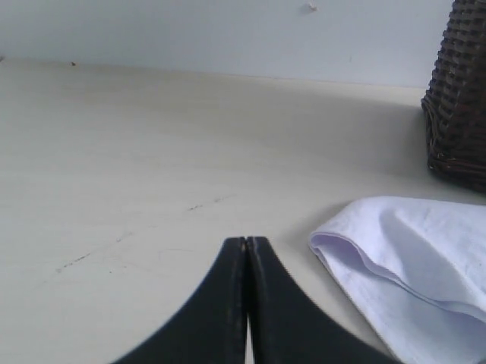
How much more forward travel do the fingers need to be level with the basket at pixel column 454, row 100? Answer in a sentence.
Counting only the direction the gripper points, the basket is ahead of the jaw tips by 32.5 centimetres.
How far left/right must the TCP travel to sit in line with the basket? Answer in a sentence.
The left/right displacement of the basket relative to the tool tip is 23.9 centimetres to the right.
